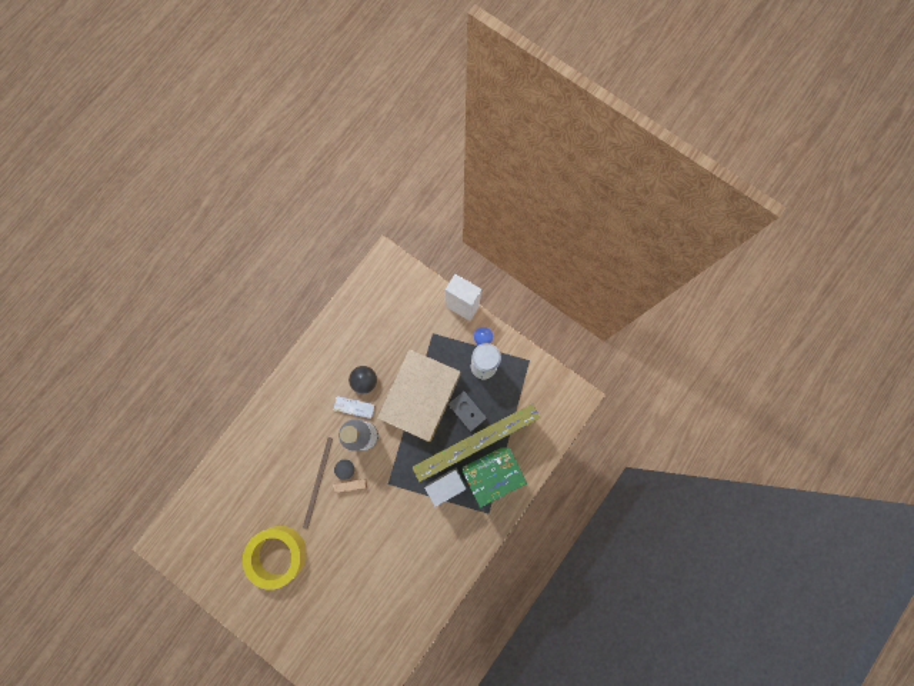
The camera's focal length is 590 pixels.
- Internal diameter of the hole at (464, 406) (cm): 2.1
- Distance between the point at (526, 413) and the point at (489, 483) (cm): 15.6
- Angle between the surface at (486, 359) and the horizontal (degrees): 1
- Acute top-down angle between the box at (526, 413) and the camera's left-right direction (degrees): 27
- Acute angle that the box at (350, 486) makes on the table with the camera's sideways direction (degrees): 9
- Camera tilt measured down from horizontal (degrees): 80
